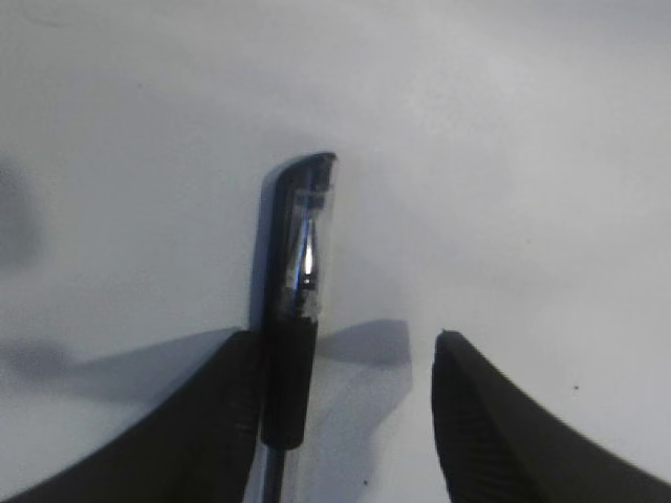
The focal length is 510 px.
Operator: Does the camera see the spot at (96,460) at a greater distance than the spot at (360,94)?
Robot: no
Operator: Does the camera see the spot at (430,412) at a greater distance than the spot at (302,316)?
Robot: yes
Operator: How far is the spot at (3,393) from me, looking through this camera? Tell me briefly.
Robot: 10.9 cm.
Operator: Let me know the depth of the spot at (430,269). Answer in a sentence.
Robot: It's about 12.9 cm away.
